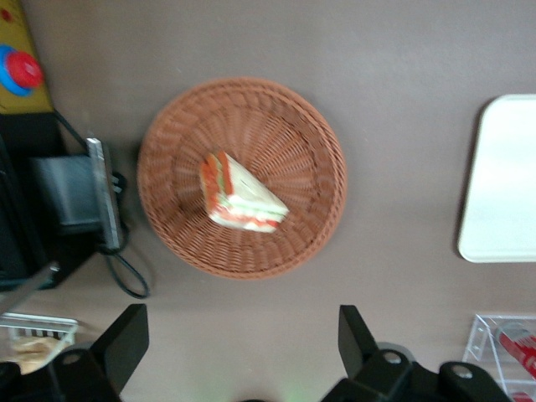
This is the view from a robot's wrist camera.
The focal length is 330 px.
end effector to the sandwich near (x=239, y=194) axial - 9.6 in
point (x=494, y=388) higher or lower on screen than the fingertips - Lower
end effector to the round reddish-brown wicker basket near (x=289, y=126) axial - 13.2 in
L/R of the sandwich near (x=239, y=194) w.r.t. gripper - Left
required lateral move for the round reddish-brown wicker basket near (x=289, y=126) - Right
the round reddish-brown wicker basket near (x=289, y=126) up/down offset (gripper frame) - Up by 4.5 in
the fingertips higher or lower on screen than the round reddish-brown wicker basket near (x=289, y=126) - Lower
